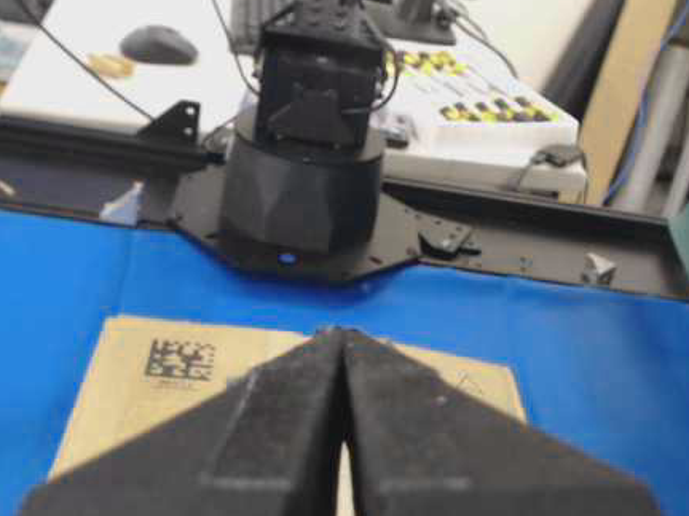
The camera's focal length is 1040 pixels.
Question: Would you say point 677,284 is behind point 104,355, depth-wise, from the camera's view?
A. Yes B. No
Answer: A

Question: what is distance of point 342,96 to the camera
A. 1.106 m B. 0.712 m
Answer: B

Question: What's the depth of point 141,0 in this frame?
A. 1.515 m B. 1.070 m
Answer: A

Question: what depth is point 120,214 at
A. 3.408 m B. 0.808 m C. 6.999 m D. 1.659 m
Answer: B

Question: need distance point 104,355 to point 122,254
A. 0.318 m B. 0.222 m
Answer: A

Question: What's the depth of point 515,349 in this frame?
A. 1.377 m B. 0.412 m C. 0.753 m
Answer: C

